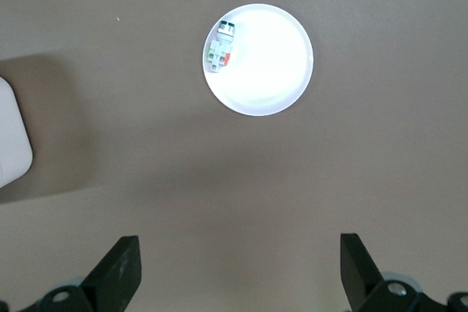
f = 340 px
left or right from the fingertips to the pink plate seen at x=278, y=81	right
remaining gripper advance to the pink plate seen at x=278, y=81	432 millimeters
